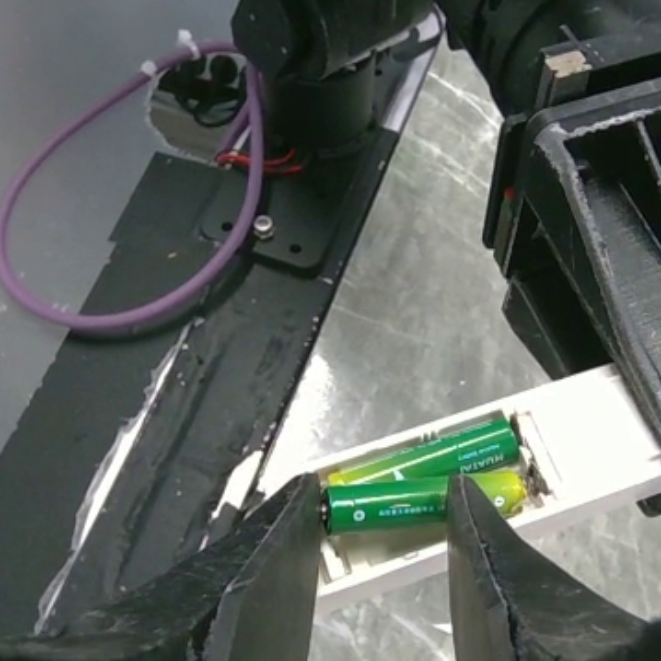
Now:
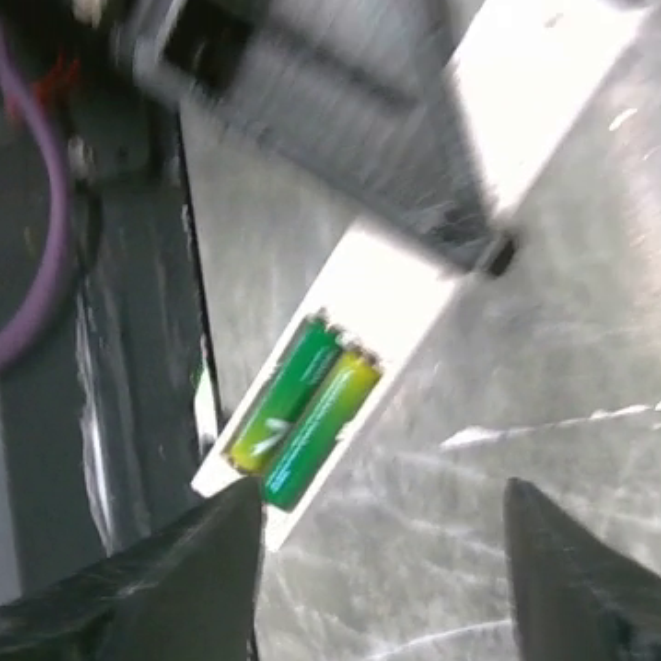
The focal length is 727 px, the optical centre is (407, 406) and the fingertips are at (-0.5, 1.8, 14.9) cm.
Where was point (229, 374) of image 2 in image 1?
[279, 466]
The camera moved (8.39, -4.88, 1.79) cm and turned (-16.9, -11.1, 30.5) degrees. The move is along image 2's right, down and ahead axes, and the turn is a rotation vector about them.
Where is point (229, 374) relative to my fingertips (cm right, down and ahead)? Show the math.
Match in image 1: (279, 466)
Lens distortion: small
With the camera's turn undone = (279, 466) rotated by (16.9, 11.1, -30.5) degrees = (407, 279)
Shift in x = 407 − 229 = 178 px
Pixels from centre = 407 − 407 = 0 px
Depth = (focal length × move right − pixels from centre × move ahead) / shift = (727 × 8.39 − 0 × 1.79) / 178 = (6099.53 − 0) / 178 = 6099.53 / 178 = 34.3 cm
Right of the camera = (x − centre x) × depth / focal length = (229 − 407) × 34.3 / 727 = -8.4 cm
Down from the camera = (y − centre y) × depth / focal length = (374 − 406) × 34.3 / 727 = -1.5 cm
From the fingertips = (right, down, depth) − fingertips = (-8.4, -1.5, 34.3) − (-0.5, 1.8, 14.9) = (-7.9, -3.3, 19.4) cm
Would the fingertips close on that exact spot? no
